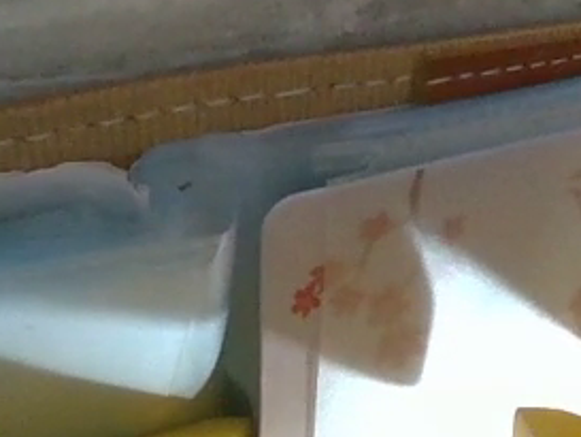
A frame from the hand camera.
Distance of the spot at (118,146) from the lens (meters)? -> about 0.070 m
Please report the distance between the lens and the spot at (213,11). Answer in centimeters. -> about 7.0 cm
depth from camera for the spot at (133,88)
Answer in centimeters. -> about 6.9 cm
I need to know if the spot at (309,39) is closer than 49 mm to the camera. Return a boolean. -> false
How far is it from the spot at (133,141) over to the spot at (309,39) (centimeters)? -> about 1.8 cm
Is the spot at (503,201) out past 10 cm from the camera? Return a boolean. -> false
